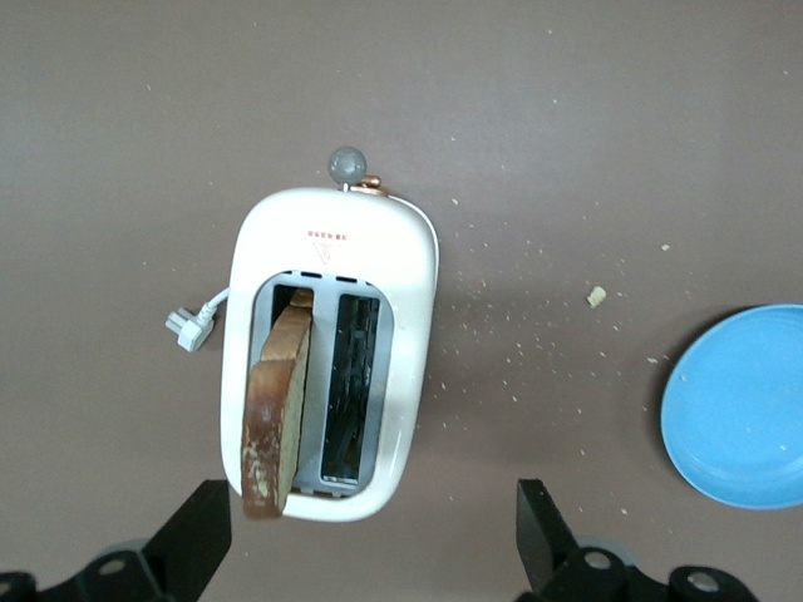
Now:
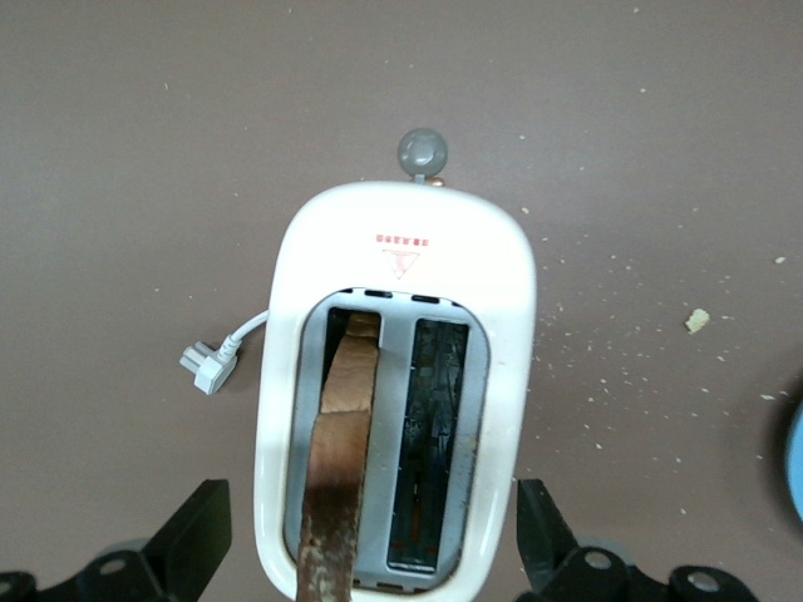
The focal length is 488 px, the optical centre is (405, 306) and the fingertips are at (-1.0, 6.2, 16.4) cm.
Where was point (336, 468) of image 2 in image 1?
[266, 396]
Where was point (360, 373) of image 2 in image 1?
[292, 333]
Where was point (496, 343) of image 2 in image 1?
[398, 313]
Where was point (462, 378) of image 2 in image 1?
[375, 339]
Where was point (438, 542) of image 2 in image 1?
[359, 461]
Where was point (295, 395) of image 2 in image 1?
[249, 350]
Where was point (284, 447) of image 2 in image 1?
[242, 389]
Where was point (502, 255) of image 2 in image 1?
[403, 247]
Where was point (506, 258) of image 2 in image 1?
[406, 250]
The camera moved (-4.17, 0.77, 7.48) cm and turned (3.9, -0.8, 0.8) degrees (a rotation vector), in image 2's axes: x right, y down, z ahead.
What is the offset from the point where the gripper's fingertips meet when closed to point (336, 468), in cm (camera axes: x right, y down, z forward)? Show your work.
Same point in image 1: (266, 396)
Lens distortion: small
With the camera's turn undone = (266, 396) rotated by (-3.9, 0.8, -0.8) degrees = (273, 432)
Disparity in x = 273 - 336 = -63 px
Pixels from centre = 273 - 405 = -132 px
Depth = (focal length * move right - pixels from centre * move ahead) / disparity = (488 * (-4.17) - (-132) * 7.48) / (-63) = (-2034.96 - (-987.36)) / (-63) = -1047.6 / (-63) = 16.6 cm
Right of the camera = (x - centre x) * depth / focal length = (336 - 405) * 16.6 / 488 = -2.3 cm
Down from the camera = (y - centre y) * depth / focal length = (468 - 306) * 16.6 / 488 = 5.5 cm
Offset = (right, down, depth) - fingertips = (-2.3, 5.5, 16.6) - (-1.0, 6.2, 16.4) = (-1.3, -0.7, 0.2) cm
If I closed now, would that point be between the fingertips? yes
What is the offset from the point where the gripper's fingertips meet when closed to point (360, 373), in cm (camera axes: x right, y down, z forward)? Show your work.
Same point in image 1: (292, 333)
Lens distortion: small
With the camera's turn undone = (292, 333) rotated by (-3.9, 0.8, -0.8) degrees = (299, 368)
Disparity in x = 299 - 360 = -61 px
Pixels from centre = 299 - 405 = -106 px
Depth = (focal length * move right - pixels from centre * move ahead) / disparity = (488 * (-4.17) - (-106) * 7.48) / (-61) = (-2034.96 - (-792.88)) / (-61) = -1242.08 / (-61) = 20.4 cm
Right of the camera = (x - centre x) * depth / focal length = (360 - 405) * 20.4 / 488 = -1.9 cm
Down from the camera = (y - centre y) * depth / focal length = (373 - 306) * 20.4 / 488 = 2.8 cm
Offset = (right, down, depth) - fingertips = (-1.9, 2.8, 20.4) - (-1.0, 6.2, 16.4) = (-0.9, -3.4, 4.0) cm
If I closed now, would that point be between the fingertips? no
